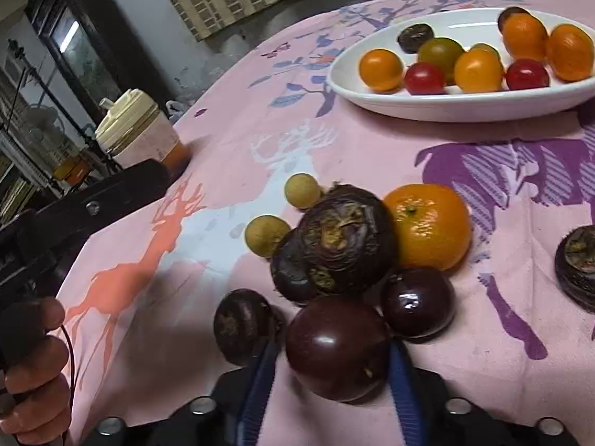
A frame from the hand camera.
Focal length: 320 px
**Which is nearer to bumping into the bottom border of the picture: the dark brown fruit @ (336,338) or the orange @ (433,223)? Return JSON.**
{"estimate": "the dark brown fruit"}

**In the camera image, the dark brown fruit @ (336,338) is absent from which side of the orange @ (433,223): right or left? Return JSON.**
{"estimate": "right"}

